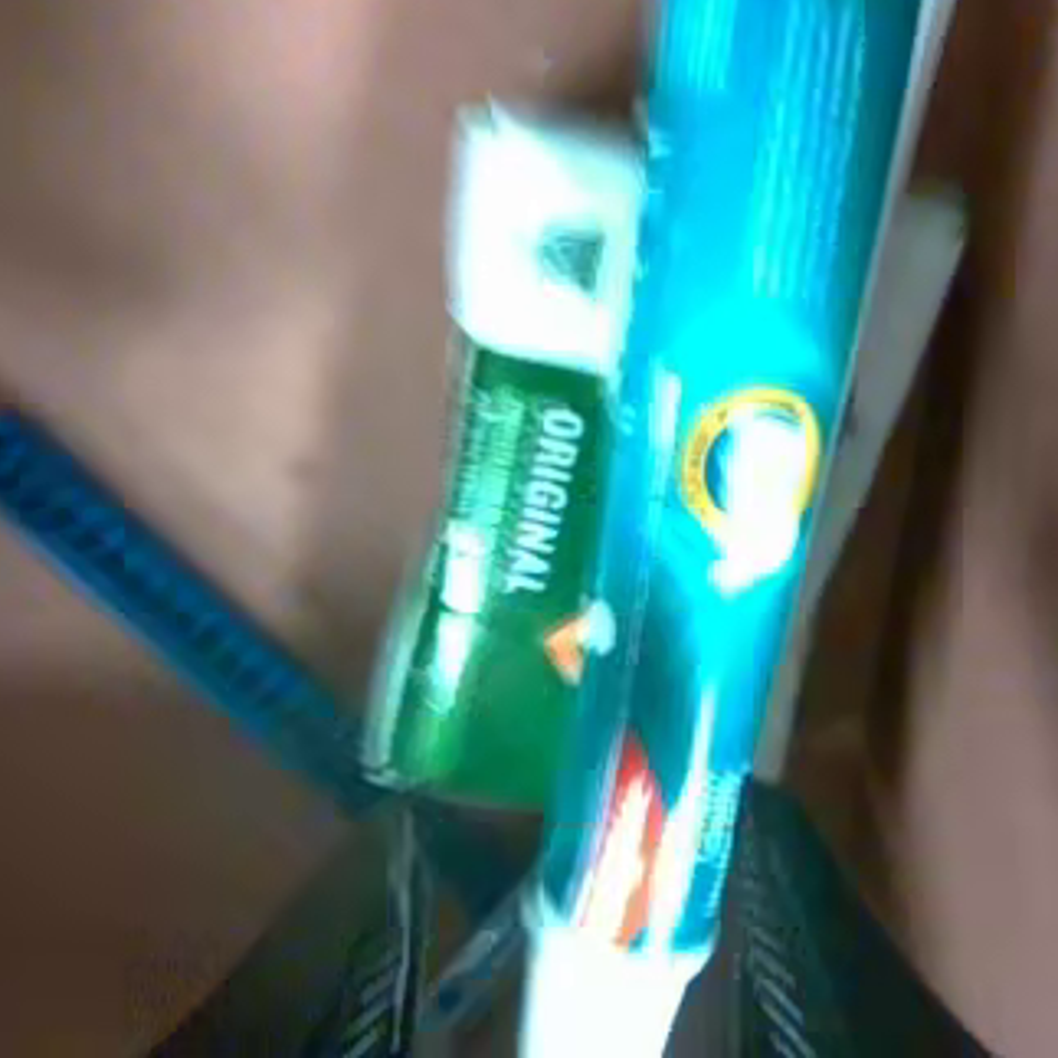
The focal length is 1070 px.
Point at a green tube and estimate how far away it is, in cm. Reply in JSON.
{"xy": [512, 568], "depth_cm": 13.0}
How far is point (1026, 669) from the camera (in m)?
0.12
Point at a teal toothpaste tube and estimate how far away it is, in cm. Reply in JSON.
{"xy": [725, 368], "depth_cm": 9.6}
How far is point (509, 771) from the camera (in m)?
0.14
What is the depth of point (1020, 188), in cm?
13.1
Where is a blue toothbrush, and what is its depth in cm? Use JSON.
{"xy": [152, 587], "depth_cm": 15.7}
